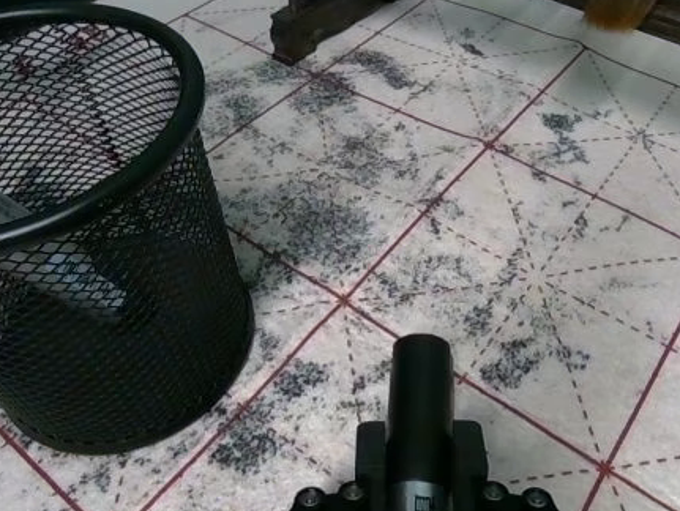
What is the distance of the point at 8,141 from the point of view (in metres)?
0.196

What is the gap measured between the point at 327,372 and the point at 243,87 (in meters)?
0.165

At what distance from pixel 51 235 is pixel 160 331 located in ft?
0.161

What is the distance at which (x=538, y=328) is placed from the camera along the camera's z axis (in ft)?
0.681

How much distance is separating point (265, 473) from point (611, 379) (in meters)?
0.112

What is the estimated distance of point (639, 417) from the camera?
7.29 inches

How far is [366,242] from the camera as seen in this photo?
0.237 meters

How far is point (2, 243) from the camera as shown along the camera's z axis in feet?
0.385

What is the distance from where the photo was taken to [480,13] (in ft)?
1.108

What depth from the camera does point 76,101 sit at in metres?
0.196

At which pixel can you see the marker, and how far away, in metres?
(418, 409), 0.153 metres

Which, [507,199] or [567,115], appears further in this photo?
[567,115]

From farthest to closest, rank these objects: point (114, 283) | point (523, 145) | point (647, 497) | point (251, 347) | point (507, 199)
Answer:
1. point (523, 145)
2. point (507, 199)
3. point (251, 347)
4. point (647, 497)
5. point (114, 283)

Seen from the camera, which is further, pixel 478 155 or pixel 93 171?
pixel 478 155

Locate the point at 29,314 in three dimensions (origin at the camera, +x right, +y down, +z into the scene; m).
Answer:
(-0.067, 0.013, 0.140)

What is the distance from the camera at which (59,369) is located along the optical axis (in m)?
0.156

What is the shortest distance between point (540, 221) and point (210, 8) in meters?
0.231

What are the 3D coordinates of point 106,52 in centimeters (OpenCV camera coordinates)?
(-6.6, -5.8, 18.0)

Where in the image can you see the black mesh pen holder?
[62, 294]
